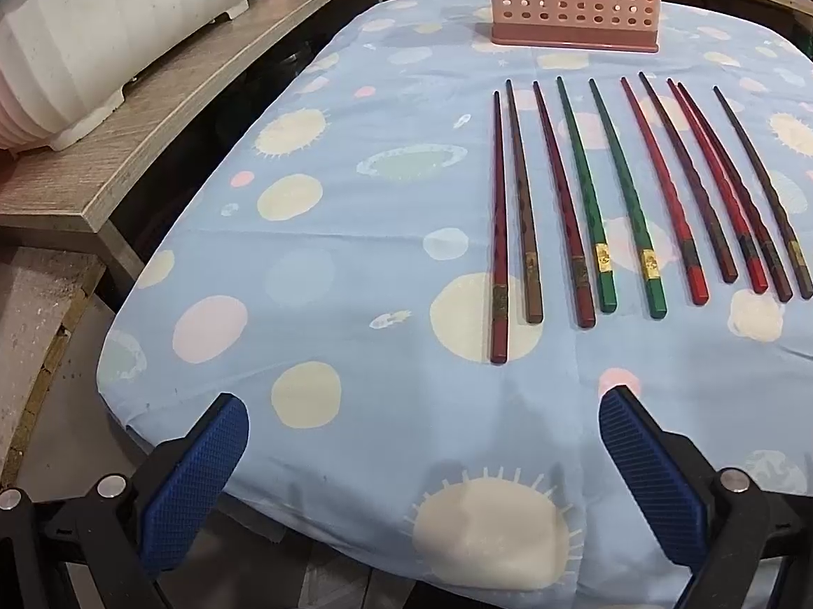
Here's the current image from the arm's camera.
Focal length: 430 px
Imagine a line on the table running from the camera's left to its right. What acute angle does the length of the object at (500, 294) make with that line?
Approximately 82°
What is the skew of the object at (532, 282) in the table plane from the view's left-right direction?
Approximately 83°
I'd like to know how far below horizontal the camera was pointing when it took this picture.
Approximately 54°
